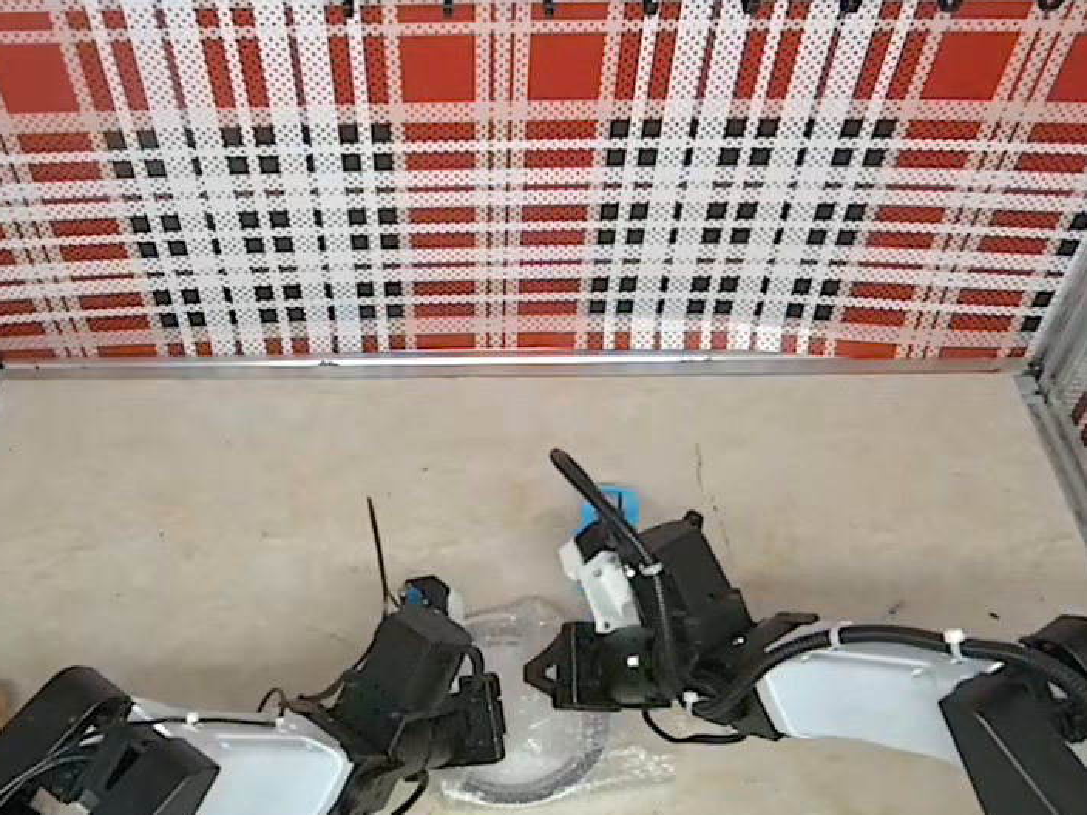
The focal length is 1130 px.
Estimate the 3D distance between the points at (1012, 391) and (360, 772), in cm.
88.1
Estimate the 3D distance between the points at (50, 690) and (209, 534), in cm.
56.5
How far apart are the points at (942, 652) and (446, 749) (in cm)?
37.2
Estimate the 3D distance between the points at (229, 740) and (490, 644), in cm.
42.6
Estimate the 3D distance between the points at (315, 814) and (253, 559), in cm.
44.5
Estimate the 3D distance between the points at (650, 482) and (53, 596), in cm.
58.5
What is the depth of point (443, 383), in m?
1.247
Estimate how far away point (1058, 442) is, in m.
1.209
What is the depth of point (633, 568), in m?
0.785
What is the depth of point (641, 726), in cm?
84.8
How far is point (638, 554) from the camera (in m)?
0.768
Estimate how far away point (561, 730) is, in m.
0.932
